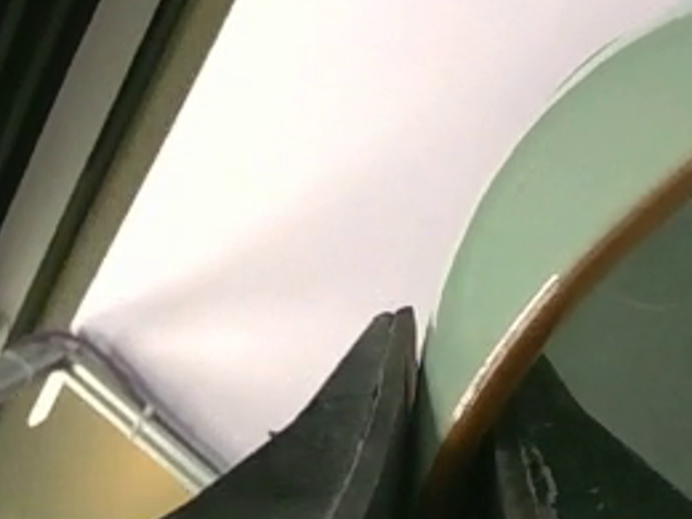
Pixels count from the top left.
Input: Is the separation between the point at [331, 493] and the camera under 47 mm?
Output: No
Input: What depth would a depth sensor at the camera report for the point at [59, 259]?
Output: Approximately 3208 mm
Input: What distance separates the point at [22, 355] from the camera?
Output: Approximately 1107 mm
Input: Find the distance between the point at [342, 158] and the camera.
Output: Approximately 983 mm
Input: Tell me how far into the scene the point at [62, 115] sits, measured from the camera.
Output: Approximately 2967 mm
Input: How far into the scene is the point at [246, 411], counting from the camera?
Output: Approximately 1117 mm
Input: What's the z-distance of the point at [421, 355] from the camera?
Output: Approximately 124 mm
